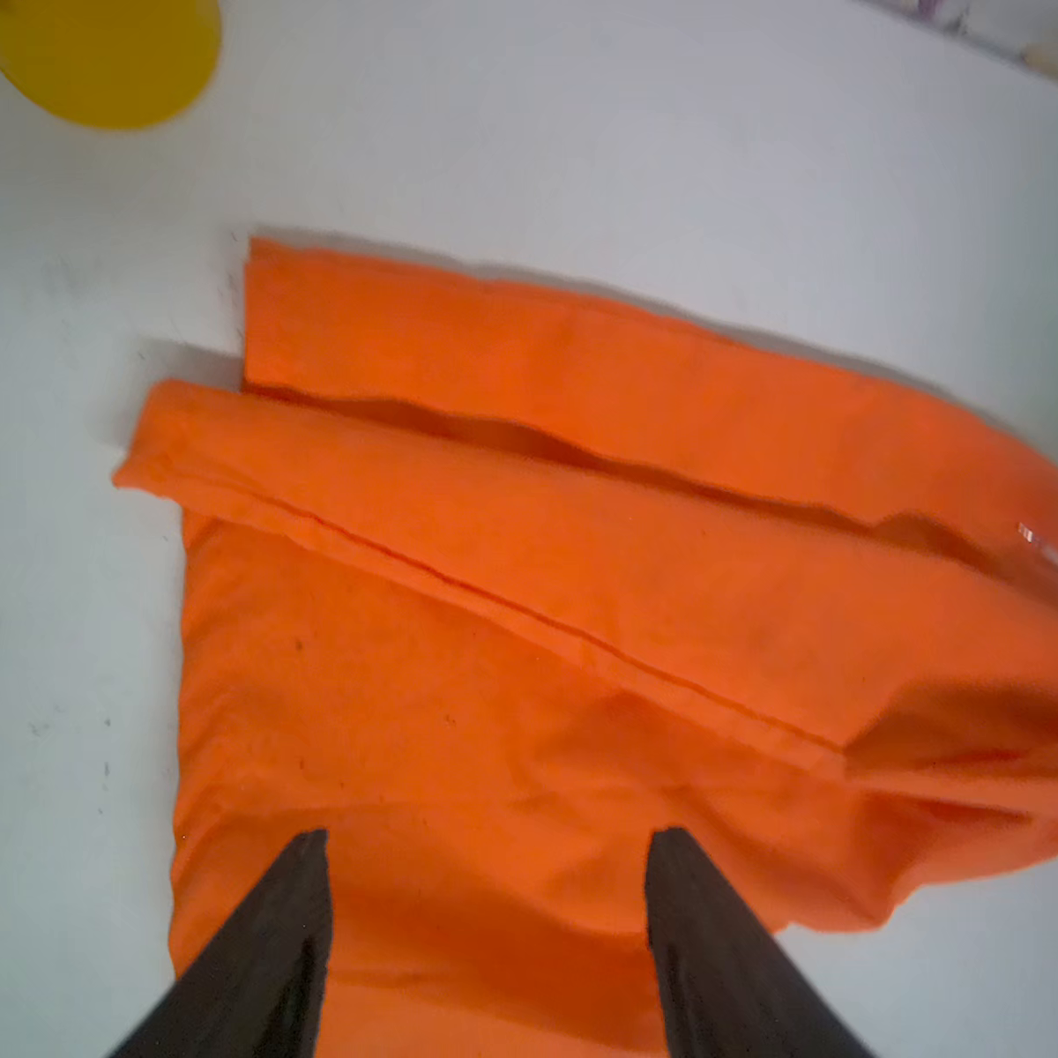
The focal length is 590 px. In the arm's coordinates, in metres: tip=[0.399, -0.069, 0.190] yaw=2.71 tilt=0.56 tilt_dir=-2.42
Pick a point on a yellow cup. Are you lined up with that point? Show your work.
Yellow cup: at (109, 63)
Where the gripper would land: (402, 659)
Error right in the picture ~ -0.110 m
Error up in the picture ~ 0.212 m
Picture right, in the arm's axes = (cos(yaw), sin(yaw)) = (cos(2.71), sin(2.71)) = (-0.908, 0.418)
Picture up, in the arm's axes = (-sin(yaw), cos(yaw)) = (-0.418, -0.908)
Move = error right * picture right + error up * picture up = -0.110 * (-0.908, 0.418) + 0.212 * (-0.418, -0.908) = (0.011, -0.238) m
New position = tip + move = (0.399, -0.069) + (0.011, -0.238) = (0.410, -0.307) m
Distance to move = sqrt(0.011**2 + (-0.238)**2) = 0.238 m
Lined up (within 0.02 m)? 0.238 >= 0.02, so no
